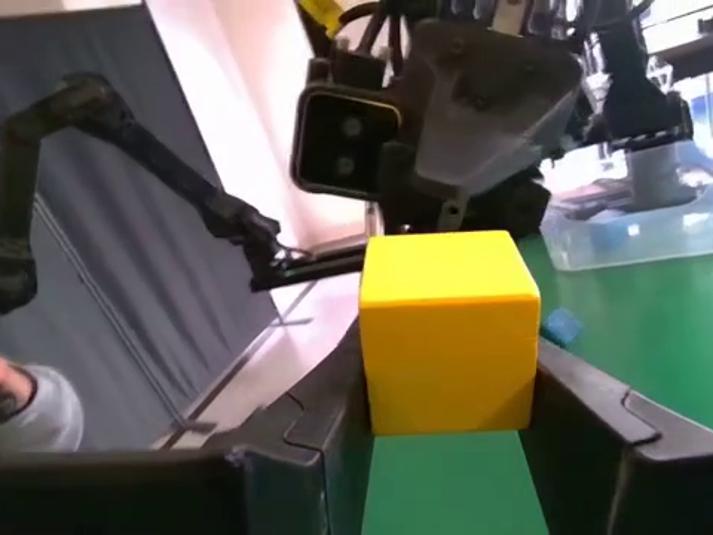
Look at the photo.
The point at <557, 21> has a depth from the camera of 169 mm.
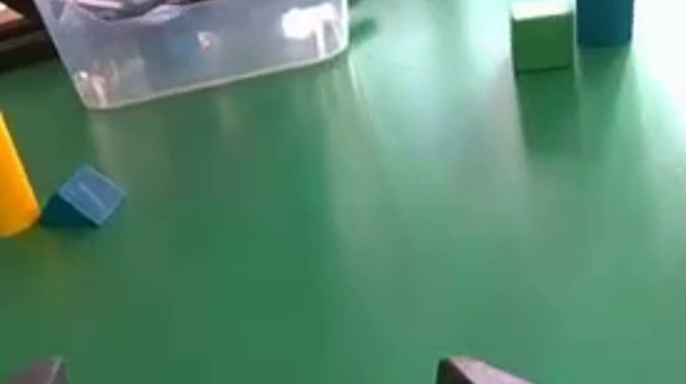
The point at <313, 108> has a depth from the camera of 491 mm.
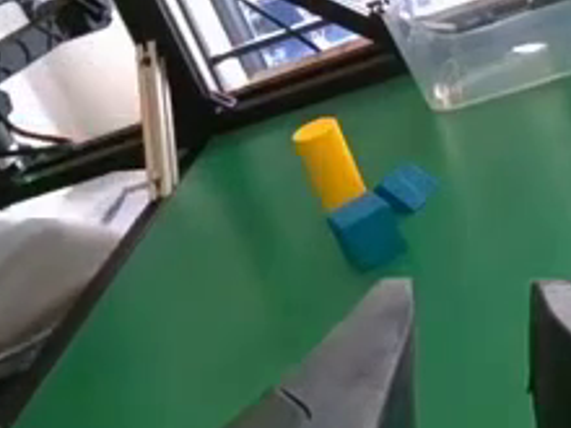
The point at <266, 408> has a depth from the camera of 73 mm.
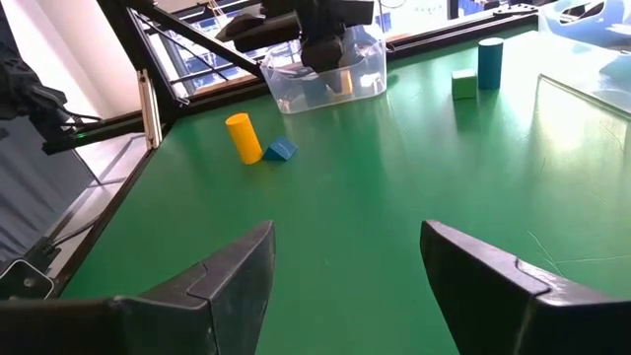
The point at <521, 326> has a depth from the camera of 61 mm.
